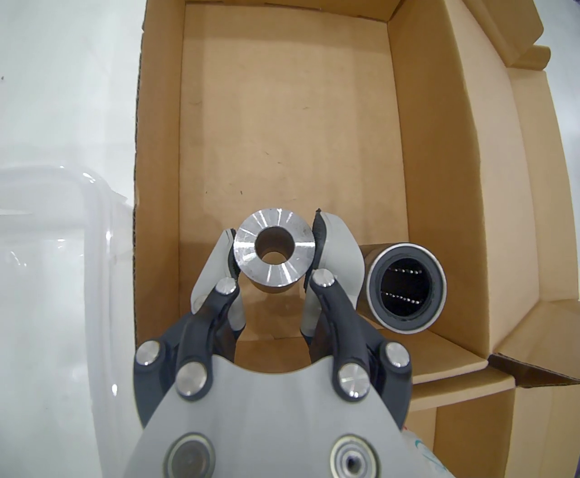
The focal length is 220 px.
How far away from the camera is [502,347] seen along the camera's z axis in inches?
5.27

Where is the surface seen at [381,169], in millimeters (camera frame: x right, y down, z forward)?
(92, -56, 198)

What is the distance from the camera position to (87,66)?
0.177m

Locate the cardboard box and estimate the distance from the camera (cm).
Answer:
(290, 113), 19.1 cm

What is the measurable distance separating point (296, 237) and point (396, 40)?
238 mm

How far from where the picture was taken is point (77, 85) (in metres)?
0.175

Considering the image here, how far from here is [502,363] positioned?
129 millimetres

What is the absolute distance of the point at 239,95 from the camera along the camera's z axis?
0.186 m

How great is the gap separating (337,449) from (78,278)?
212mm

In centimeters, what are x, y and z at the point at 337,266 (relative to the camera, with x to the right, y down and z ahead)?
(2.5, 1.7, 9.9)

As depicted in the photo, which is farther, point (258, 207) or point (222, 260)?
point (258, 207)

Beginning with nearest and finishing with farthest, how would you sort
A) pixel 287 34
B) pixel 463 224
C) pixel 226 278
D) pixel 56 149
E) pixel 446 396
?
pixel 226 278, pixel 446 396, pixel 463 224, pixel 56 149, pixel 287 34

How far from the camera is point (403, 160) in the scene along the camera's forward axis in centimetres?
20.1

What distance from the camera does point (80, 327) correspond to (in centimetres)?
16.2

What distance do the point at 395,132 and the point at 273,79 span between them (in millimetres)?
125

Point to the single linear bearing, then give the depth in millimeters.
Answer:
(406,288), 136 millimeters

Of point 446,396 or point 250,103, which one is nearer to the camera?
point 446,396

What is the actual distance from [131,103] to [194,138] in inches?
2.56

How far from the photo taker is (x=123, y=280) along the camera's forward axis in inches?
6.63
